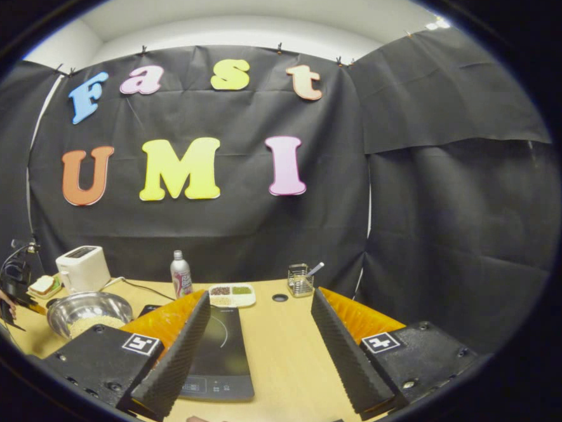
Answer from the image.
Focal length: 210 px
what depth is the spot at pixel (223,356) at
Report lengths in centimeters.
28.7
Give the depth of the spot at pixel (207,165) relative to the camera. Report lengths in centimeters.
81.7
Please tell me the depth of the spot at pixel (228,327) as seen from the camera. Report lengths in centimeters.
39.3
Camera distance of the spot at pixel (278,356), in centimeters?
33.6
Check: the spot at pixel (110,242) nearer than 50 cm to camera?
no
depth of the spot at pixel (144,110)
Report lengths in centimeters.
69.4
